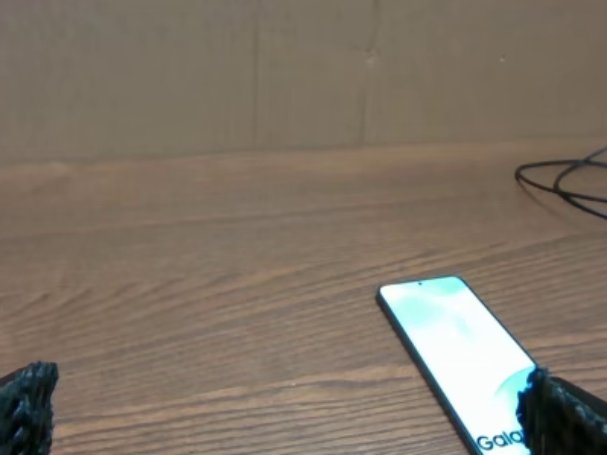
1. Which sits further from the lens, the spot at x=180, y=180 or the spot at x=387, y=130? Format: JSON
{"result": "spot at x=387, y=130"}
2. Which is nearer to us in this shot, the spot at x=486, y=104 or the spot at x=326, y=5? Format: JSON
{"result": "spot at x=326, y=5"}
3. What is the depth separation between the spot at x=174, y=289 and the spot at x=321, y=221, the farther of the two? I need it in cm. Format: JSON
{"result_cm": 11}
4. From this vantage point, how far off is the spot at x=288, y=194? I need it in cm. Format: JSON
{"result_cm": 53}
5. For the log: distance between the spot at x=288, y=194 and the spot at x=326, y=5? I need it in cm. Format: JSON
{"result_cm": 23}
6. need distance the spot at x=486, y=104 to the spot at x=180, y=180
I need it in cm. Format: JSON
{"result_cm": 44}
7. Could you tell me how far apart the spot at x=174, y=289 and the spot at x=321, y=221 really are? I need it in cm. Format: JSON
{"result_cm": 17}
